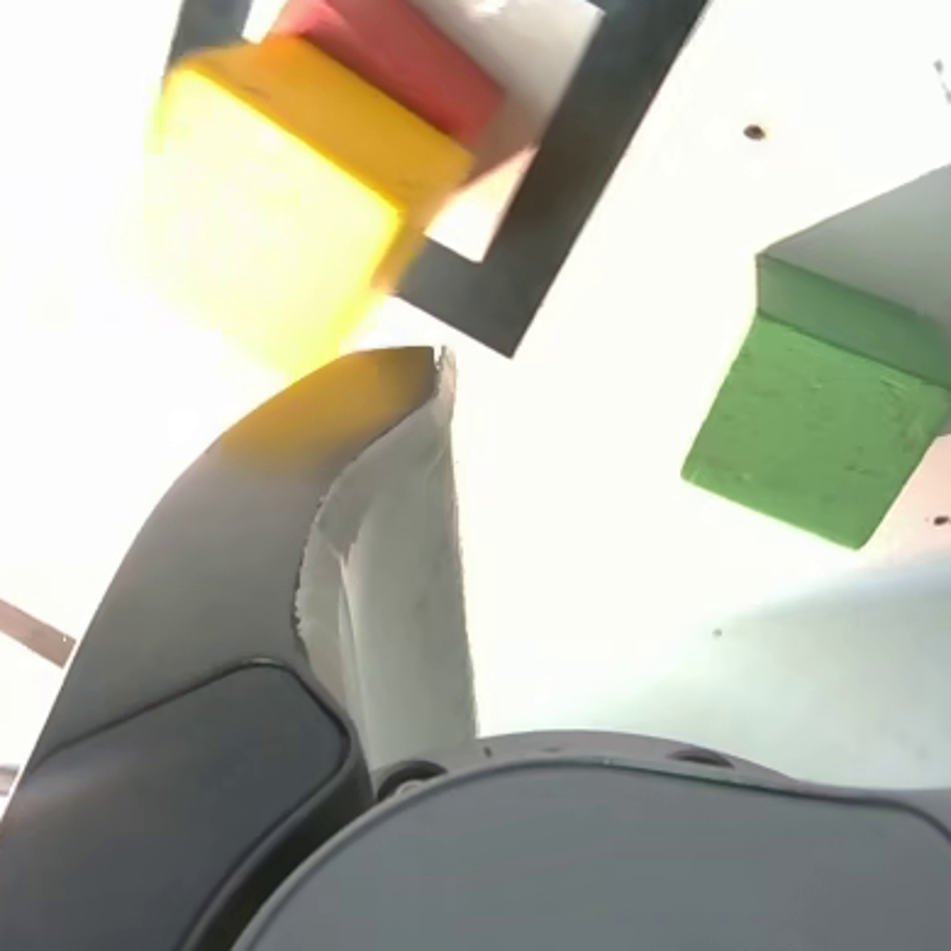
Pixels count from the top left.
Prompt: Picture-wise, does getting the small matte red cube located at [354, 18] to the green cube located at [837, 396] require moving it down or up?
Response: down

Prompt: Check this for me: is the green cube located at [837, 396] wider than 24 mm? True or false?
Response: true

Prompt: In image coordinates, is the green cube located at [837, 396] located right or left of the small matte red cube located at [354, 18]?
Response: right

Prompt: If the yellow cube located at [296, 184] were picked up and set down at the green cube located at [837, 396], which way would it have moved across the image: left or right?
Response: right

Prompt: In the image, to move the green cube located at [837, 396] to the yellow cube located at [296, 184], is the direction down or up?
Response: up

